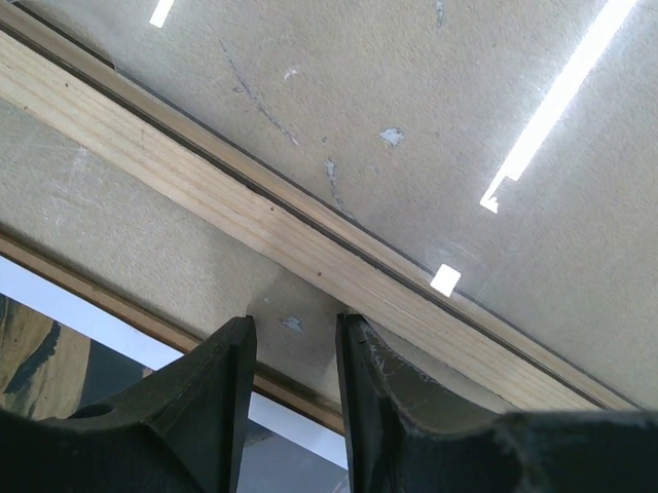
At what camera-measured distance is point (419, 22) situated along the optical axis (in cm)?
12.9

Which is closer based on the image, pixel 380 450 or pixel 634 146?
pixel 380 450

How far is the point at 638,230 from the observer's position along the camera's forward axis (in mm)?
152

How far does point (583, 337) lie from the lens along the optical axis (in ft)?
0.533

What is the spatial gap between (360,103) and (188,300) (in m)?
0.086

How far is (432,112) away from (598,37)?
0.176 ft

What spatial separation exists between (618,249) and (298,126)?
11.7cm

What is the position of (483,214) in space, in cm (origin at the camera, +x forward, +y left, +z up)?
(14.6, -5.1, 1.1)

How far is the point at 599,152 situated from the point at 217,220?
12.4 cm

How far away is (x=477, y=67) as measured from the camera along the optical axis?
13.3cm

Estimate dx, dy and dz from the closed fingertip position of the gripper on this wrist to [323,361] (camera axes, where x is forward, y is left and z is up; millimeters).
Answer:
(12, -8, -15)

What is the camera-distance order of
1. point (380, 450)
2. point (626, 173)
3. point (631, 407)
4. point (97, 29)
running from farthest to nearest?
point (631, 407), point (626, 173), point (97, 29), point (380, 450)

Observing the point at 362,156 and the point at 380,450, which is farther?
the point at 362,156

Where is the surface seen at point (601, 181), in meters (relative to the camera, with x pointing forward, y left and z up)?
(0.146, -0.090, 0.021)

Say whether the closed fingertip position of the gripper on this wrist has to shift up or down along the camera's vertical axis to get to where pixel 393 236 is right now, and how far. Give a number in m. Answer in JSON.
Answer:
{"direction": "up", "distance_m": 0.030}

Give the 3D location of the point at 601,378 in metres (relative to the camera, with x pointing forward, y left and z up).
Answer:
(0.168, -0.104, -0.050)

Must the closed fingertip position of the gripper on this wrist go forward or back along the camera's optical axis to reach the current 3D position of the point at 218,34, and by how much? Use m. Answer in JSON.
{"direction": "back", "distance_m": 0.022}

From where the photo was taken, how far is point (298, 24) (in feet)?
0.415

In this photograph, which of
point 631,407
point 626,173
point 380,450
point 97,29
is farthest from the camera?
point 631,407

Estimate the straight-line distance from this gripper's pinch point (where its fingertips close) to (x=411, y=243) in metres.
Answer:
0.047

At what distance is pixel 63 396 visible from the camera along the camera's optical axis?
0.506ft

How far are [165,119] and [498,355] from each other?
13.7cm

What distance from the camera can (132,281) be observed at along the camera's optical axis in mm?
147

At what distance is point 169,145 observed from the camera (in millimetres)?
129

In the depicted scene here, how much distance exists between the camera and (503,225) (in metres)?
0.148

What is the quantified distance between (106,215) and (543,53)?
0.144m

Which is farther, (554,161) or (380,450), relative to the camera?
(554,161)
